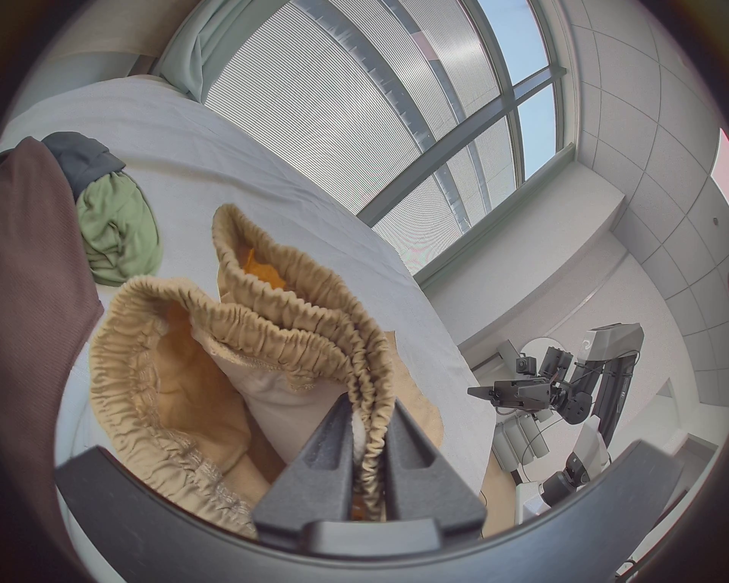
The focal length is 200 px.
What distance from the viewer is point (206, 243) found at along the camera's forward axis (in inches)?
8.64

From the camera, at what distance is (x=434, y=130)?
3.676ft

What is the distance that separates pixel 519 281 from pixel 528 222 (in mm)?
650

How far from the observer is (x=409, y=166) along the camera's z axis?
130.1 centimetres

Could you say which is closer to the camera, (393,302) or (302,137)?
(393,302)

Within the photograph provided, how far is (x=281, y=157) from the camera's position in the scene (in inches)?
35.37

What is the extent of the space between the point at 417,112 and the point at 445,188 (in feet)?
2.147

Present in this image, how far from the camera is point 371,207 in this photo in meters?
1.425

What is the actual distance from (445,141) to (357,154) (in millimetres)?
681

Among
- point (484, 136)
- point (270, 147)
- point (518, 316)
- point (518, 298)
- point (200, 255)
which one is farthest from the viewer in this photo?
point (518, 316)

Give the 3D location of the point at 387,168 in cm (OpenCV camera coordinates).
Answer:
(16.2, -88.3, 126.8)

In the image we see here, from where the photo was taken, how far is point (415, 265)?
6.769 ft

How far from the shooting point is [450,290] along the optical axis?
78.82 inches

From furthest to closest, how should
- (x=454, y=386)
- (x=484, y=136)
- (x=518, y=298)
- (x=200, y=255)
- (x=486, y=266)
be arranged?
(x=486, y=266), (x=518, y=298), (x=484, y=136), (x=454, y=386), (x=200, y=255)

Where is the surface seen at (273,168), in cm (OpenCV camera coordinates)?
(-33.6, -45.5, 61.2)

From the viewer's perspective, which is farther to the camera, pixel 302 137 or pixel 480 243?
pixel 480 243

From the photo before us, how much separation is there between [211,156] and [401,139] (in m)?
1.226

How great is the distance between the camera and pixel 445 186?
4.743 ft

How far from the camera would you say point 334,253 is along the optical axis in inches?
21.37

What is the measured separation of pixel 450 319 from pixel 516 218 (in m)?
1.312

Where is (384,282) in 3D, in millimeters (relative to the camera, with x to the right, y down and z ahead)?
(78, -37, 754)

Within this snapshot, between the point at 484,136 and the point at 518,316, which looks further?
the point at 518,316

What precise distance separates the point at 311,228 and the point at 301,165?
0.782 metres
